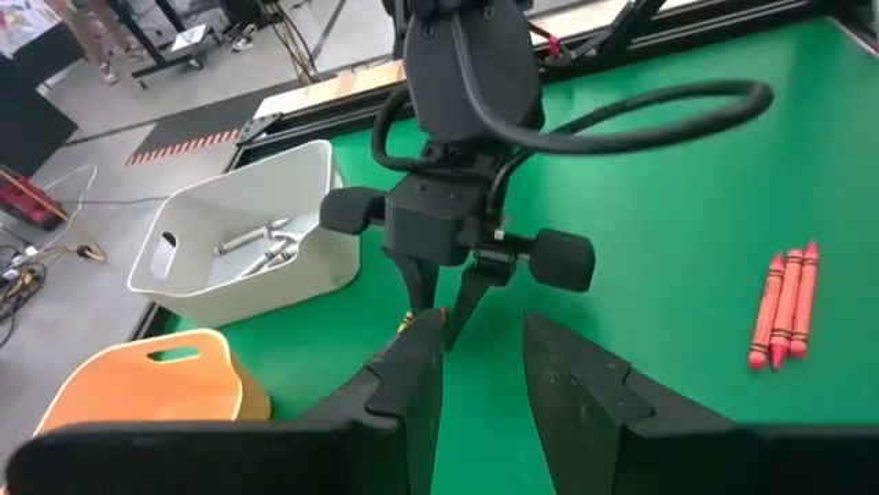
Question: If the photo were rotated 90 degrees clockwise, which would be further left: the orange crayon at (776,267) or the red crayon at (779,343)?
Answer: the red crayon

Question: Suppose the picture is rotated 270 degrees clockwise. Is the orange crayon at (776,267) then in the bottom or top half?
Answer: top

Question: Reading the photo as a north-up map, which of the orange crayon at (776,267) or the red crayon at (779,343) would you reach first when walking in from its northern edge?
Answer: the orange crayon

